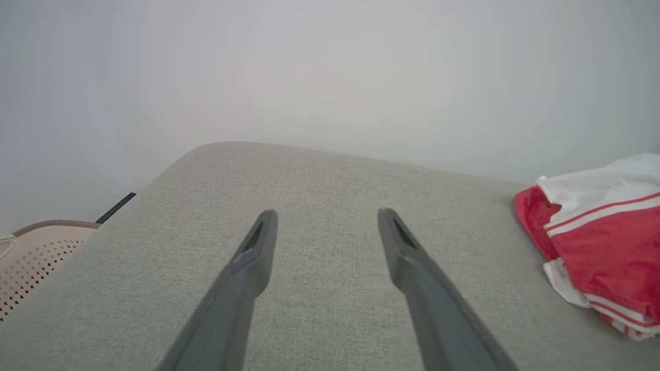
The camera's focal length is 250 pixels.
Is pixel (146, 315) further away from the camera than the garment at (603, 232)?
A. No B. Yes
A
